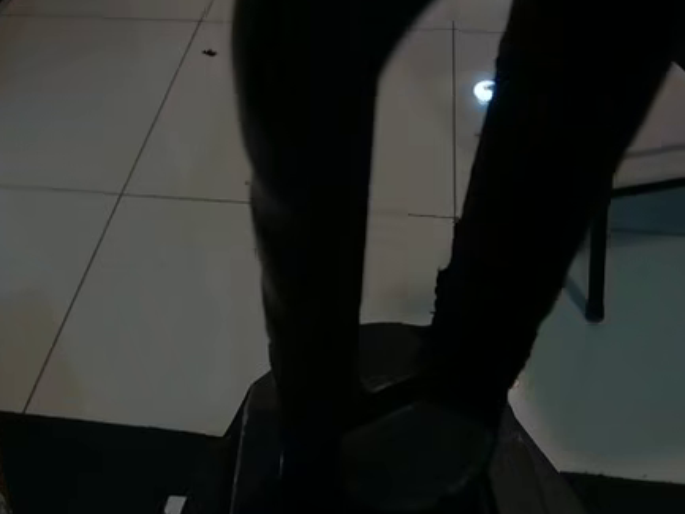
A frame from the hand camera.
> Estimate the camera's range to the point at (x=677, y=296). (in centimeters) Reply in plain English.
Looks like 91.8 cm.
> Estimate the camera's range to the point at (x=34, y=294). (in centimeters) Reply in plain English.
Looks like 91.8 cm.
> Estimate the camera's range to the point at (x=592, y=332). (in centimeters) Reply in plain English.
Looks like 88.3 cm.
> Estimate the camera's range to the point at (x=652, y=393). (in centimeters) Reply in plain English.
Looks like 83.2 cm.
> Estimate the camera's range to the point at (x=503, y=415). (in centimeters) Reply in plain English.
Looks like 8.1 cm.
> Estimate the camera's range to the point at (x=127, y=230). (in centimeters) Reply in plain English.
Looks like 100.1 cm.
